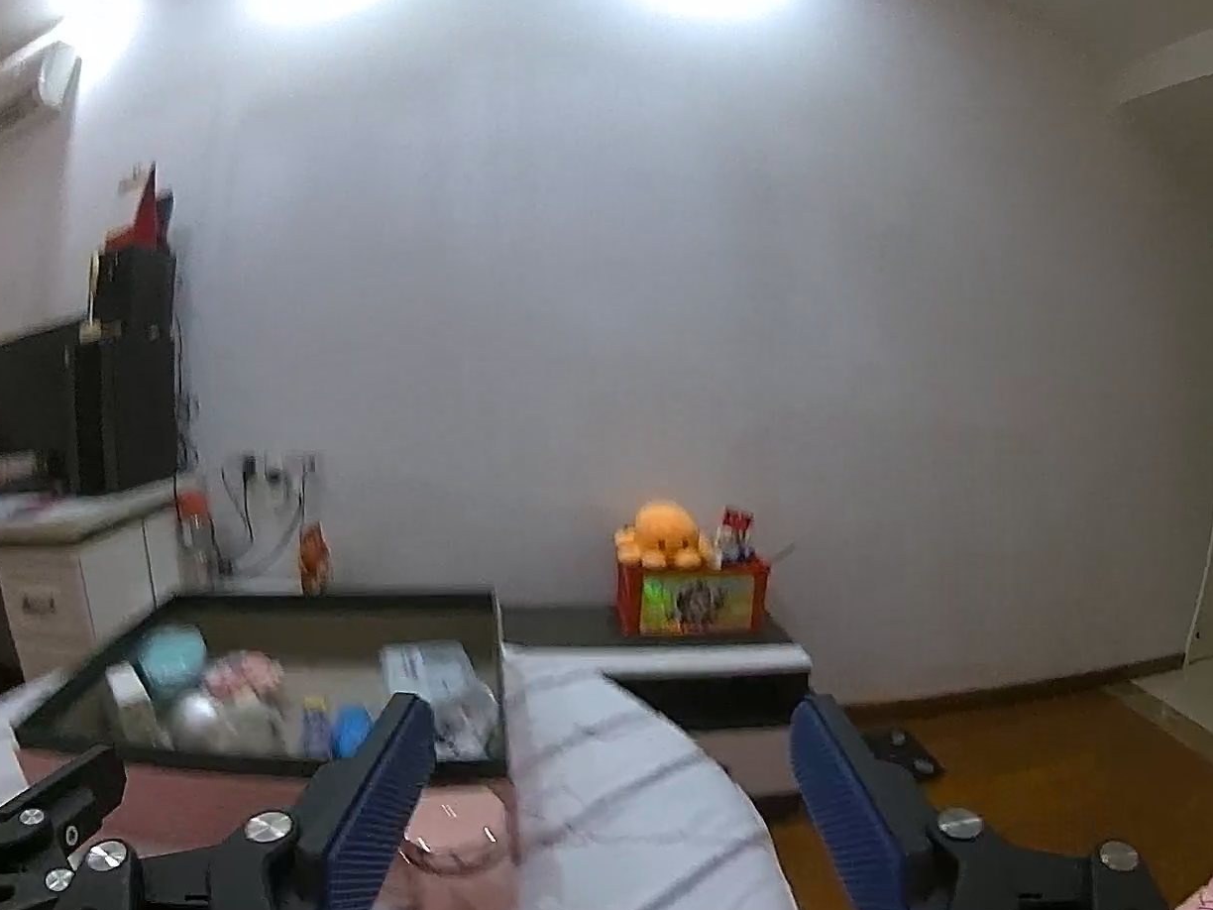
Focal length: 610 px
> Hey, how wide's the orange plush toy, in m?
~0.2 m
